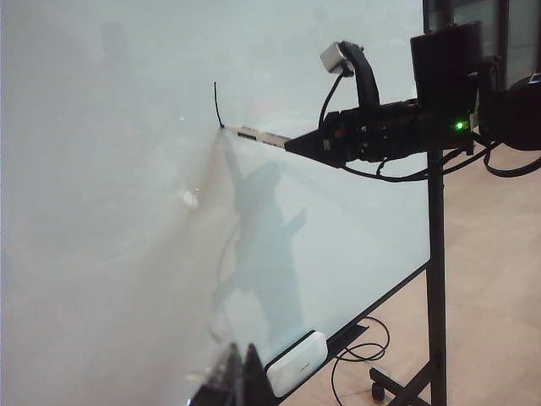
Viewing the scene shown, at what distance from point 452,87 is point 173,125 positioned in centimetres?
31.9

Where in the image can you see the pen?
(258,136)

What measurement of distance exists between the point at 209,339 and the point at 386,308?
4.671 ft

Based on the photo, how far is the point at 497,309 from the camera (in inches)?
66.32

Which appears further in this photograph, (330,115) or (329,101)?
(329,101)

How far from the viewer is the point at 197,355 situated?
57.7cm

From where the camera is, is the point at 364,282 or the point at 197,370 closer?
the point at 197,370

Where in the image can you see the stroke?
(215, 106)

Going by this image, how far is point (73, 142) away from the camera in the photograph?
417mm

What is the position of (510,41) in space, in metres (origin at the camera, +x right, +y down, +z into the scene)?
(2.337, -1.626, 3.853)

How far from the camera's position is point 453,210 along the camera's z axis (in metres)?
2.584

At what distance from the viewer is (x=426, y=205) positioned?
2.908 feet

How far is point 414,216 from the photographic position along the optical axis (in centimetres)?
86.5

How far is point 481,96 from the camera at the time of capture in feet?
1.121

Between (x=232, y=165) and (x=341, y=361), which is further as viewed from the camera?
(x=341, y=361)

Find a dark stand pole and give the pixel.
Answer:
[434, 271]

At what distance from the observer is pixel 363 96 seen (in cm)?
41.0

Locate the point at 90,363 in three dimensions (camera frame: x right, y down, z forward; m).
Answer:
(-0.234, 0.198, 0.480)

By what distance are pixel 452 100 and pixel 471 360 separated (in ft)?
4.705

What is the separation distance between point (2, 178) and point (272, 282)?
40.2cm
